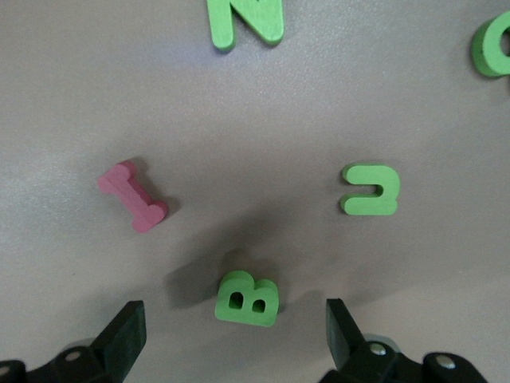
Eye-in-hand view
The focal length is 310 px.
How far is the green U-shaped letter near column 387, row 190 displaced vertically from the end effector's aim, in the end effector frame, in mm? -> up 64
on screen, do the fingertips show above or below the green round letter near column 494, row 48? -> below
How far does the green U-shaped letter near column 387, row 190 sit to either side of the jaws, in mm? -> right 69
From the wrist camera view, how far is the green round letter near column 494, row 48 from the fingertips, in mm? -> 164
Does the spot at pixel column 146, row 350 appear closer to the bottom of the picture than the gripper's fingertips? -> yes
